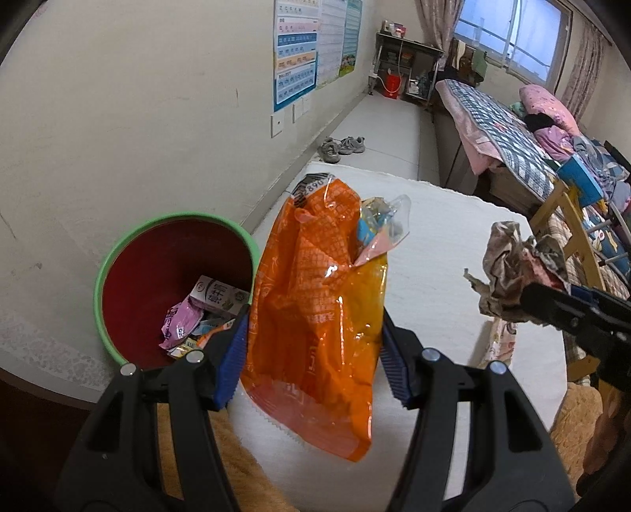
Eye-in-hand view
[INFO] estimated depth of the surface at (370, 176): 17.0 inches
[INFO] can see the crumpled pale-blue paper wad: no
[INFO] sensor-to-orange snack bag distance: 3.4 inches
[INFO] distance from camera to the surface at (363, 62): 62.3 inches
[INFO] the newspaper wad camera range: 4.4 inches
